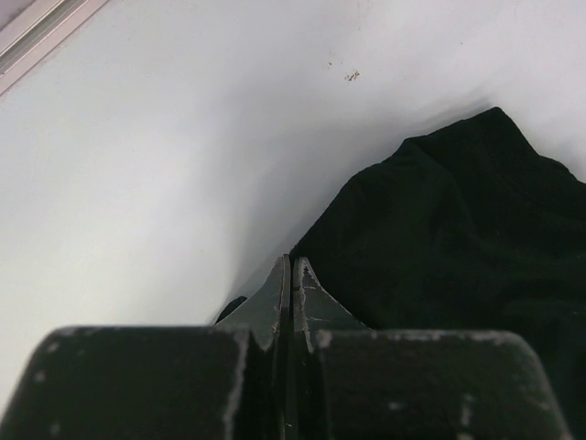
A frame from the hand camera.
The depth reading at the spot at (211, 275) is 21 cm.
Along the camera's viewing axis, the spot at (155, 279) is 21 cm out.
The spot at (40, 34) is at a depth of 18 cm.
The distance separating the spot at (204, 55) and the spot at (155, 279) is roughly 13 cm.
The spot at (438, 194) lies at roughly 20 cm from the camera.
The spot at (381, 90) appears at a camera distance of 20 cm.
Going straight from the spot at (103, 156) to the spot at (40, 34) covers 7 cm.
